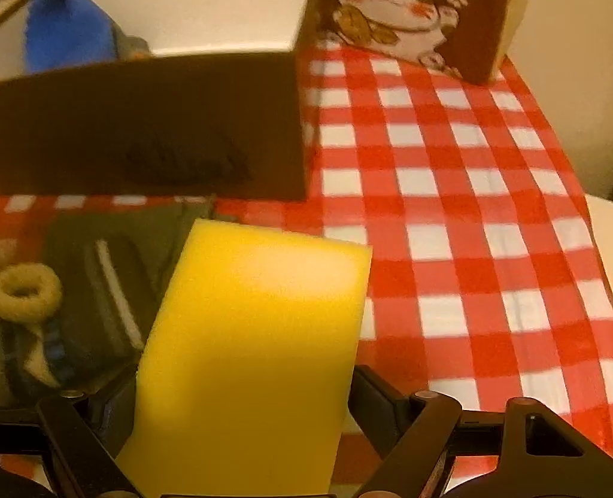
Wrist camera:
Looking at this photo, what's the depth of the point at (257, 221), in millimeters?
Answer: 304
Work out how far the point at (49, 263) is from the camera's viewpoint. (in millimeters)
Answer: 276
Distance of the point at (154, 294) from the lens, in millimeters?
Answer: 251
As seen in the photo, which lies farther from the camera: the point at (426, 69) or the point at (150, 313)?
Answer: point at (426, 69)
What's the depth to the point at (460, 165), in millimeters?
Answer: 330
